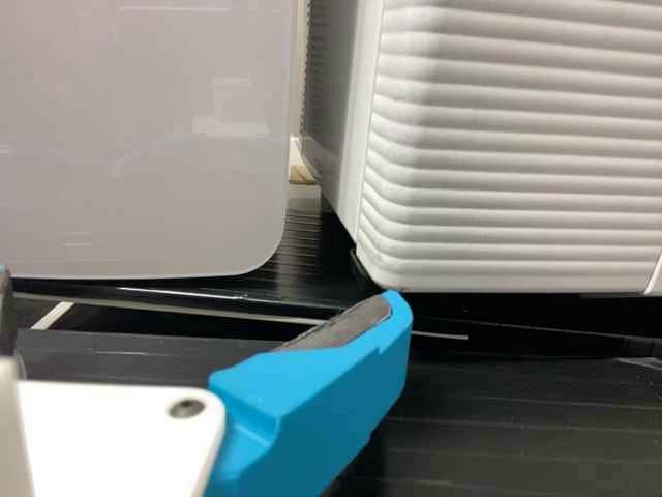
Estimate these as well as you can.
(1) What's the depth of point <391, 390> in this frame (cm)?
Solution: Roughly 11.6 centimetres
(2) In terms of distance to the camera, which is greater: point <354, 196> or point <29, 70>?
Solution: Point <354, 196>
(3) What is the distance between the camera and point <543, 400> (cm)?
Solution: Roughly 23.5 centimetres
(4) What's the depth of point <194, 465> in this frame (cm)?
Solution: Roughly 6.2 centimetres
